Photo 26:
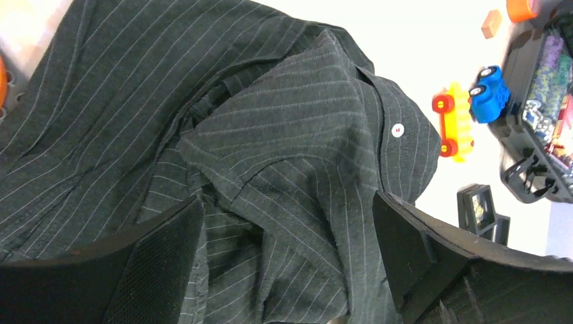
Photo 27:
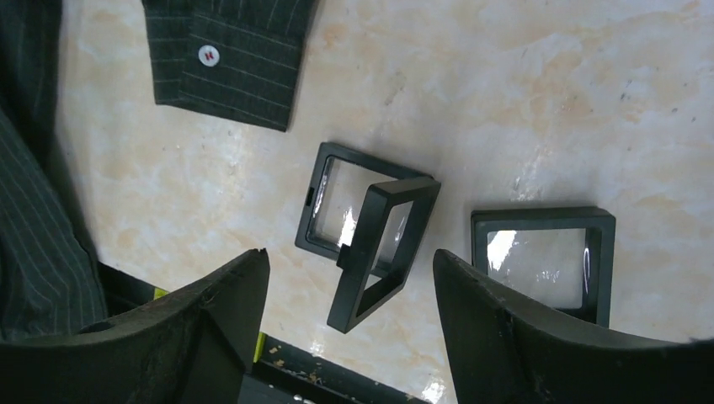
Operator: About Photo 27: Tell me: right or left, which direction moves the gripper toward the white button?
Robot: left
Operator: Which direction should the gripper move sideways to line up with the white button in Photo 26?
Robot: right
